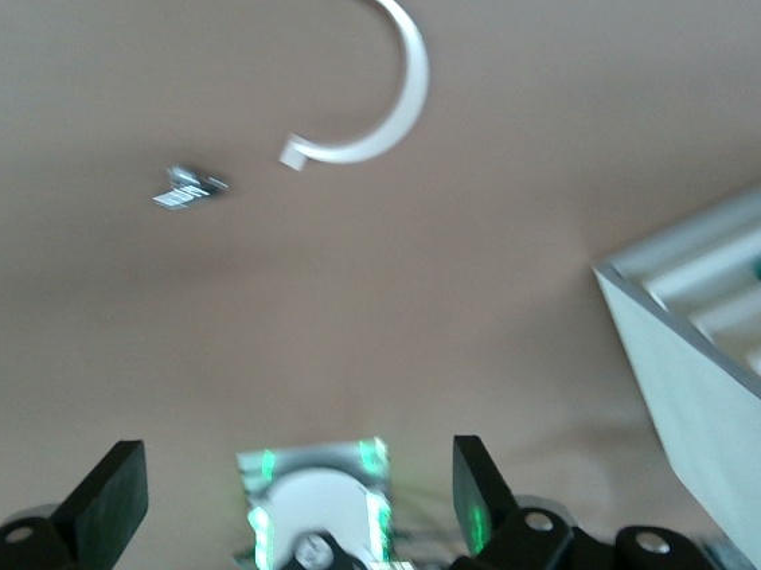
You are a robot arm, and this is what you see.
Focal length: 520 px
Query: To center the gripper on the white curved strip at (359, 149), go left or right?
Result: Hmm, right.
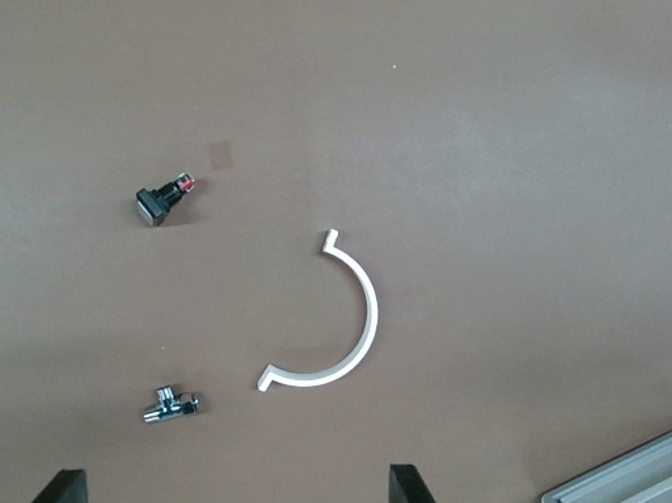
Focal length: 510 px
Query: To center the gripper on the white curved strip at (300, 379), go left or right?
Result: Hmm, right.
